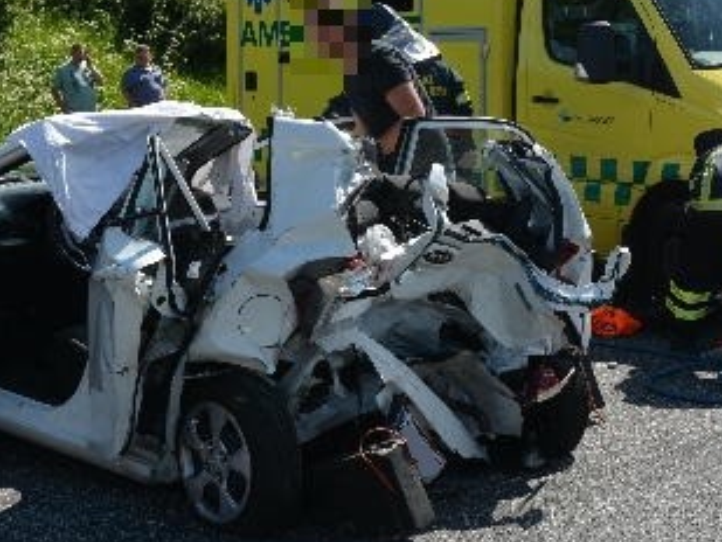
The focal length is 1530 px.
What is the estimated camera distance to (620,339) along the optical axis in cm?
870

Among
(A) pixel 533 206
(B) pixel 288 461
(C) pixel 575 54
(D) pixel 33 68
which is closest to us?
(B) pixel 288 461

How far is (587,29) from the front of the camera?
8886 millimetres

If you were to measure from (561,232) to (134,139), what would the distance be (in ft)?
5.57

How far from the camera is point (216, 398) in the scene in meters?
5.28

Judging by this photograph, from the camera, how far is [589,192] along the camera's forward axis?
30.3 ft

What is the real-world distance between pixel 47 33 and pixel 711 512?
18.4 m

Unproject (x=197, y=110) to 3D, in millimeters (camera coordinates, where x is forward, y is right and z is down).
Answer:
(5814, -627, -613)

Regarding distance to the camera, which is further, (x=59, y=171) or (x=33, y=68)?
(x=33, y=68)

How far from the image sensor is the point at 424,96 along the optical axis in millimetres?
7173

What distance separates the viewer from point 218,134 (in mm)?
5928

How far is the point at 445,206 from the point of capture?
17.3 feet

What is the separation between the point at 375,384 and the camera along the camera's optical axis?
5545 mm

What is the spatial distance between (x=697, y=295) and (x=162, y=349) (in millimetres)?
3478

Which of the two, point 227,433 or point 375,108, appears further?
point 375,108

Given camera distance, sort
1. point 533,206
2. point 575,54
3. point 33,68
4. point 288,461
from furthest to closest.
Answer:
point 33,68
point 575,54
point 533,206
point 288,461

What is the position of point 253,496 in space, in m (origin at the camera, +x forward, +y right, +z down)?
(5.13, -0.36, 0.75)

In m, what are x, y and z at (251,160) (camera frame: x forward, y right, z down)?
(6.11, -0.44, -0.45)

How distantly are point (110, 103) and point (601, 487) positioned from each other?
17315mm

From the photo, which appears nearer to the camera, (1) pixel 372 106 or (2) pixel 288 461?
(2) pixel 288 461

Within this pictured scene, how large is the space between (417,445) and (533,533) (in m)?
0.51

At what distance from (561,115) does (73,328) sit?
3984 mm

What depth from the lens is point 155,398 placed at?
559 centimetres
